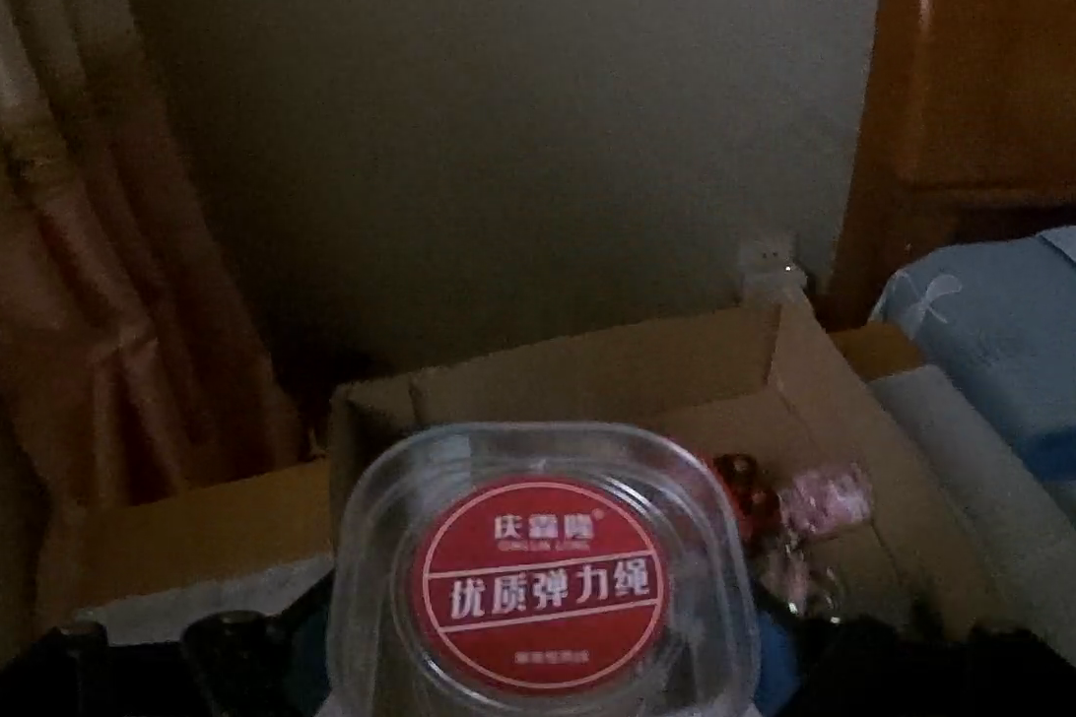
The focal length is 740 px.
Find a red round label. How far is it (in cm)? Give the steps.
Location: (541, 589)
Opposite edges: (411, 586), (667, 586)
Size in pixels = 667 - 411 = 256 px
True size ≈ 4.1 cm
Distance = focal length × true size / size in pixels = 740 × 4.1 / 256 = 11.9 cm
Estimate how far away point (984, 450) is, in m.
0.389
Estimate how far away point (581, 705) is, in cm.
11.2
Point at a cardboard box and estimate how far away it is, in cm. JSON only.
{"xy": [744, 380], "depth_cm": 41.4}
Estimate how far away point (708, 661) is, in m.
0.117
